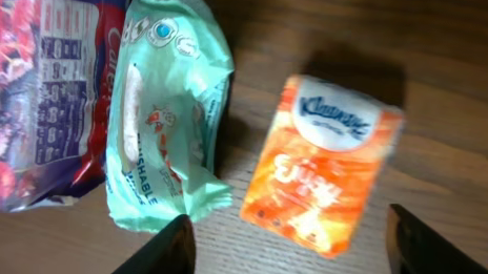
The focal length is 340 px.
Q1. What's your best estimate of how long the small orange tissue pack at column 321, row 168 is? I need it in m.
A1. Around 0.072 m, longest side.

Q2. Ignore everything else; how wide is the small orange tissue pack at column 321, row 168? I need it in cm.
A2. Probably around 4.9 cm.

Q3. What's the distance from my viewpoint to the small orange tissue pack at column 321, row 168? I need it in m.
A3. About 0.147 m from the camera.

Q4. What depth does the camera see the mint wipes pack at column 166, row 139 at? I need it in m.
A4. 0.153 m.

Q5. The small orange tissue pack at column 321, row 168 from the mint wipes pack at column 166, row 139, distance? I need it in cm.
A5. Roughly 7.0 cm in a straight line.

